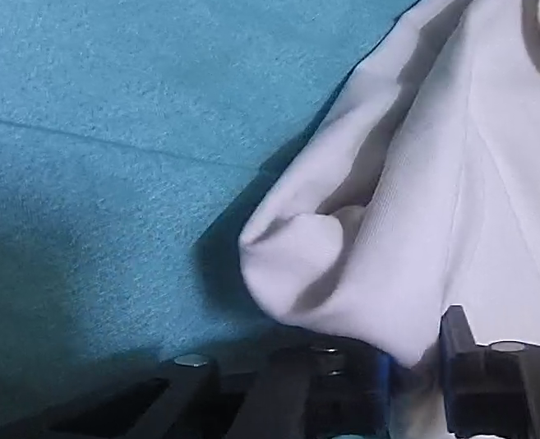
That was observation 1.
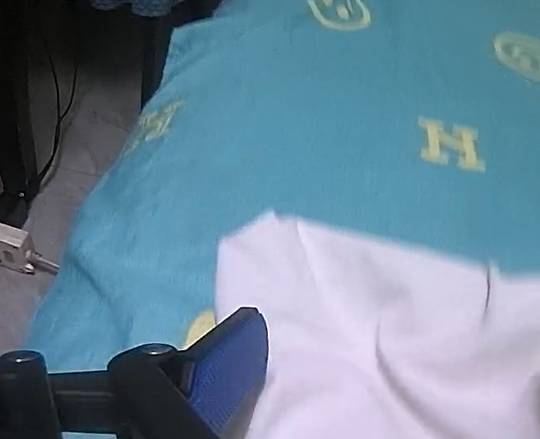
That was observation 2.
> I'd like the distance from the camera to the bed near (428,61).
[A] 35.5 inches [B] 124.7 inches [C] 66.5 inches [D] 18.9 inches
[D] 18.9 inches
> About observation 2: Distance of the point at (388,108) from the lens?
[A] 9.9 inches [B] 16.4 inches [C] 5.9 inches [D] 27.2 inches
[B] 16.4 inches
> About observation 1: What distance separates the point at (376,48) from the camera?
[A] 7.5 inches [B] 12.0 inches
[A] 7.5 inches
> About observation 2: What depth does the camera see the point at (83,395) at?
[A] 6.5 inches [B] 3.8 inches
[B] 3.8 inches
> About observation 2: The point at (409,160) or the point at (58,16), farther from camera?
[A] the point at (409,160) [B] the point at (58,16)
[B] the point at (58,16)
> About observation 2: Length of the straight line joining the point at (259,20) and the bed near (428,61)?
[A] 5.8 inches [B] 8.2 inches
[A] 5.8 inches
